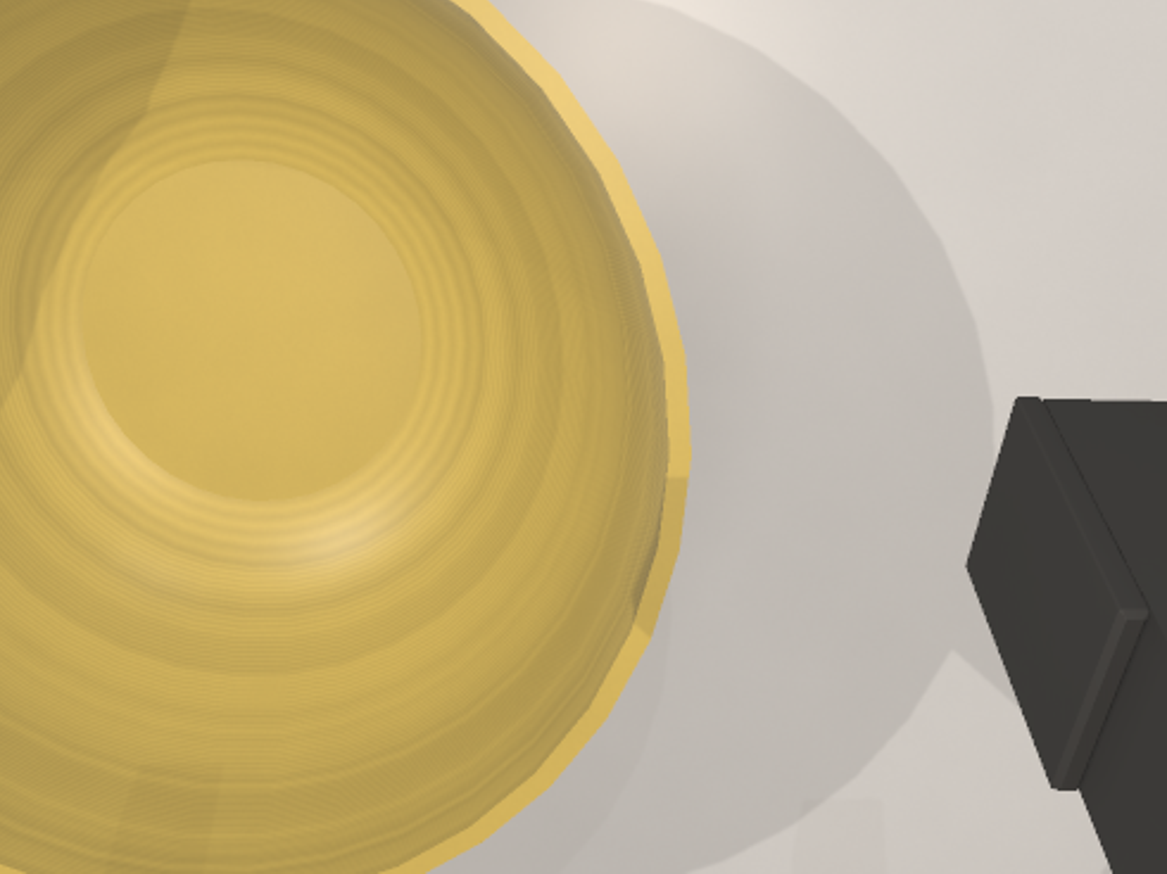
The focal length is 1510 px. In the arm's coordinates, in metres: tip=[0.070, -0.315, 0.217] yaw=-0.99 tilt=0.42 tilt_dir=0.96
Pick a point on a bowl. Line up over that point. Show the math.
Bowl: at (188, 369)
Spot straight below the gripper: (559, 238)
Offset right in the image ~ -0.069 m
Offset up in the image ~ -0.032 m
Image right, in the arm's axes = (cos(yaw), sin(yaw)) = (cos(-0.99), sin(-0.99)) = (0.549, -0.836)
Image up, in the arm's axes = (-sin(yaw), cos(yaw)) = (0.836, 0.549)
Move = offset right * image right + offset up * image up = -0.069 * (0.549, -0.836) + (-0.032) * (0.836, 0.549) = (-0.065, 0.040) m
New position = tip + move = (0.070, -0.315) + (-0.065, 0.040) = (0.005, -0.275) m
Length of the move = sqrt((-0.065)**2 + 0.040**2) = 0.076 m
Lined up to begin with (within 0.02 m)? 0.076 >= 0.02, so no
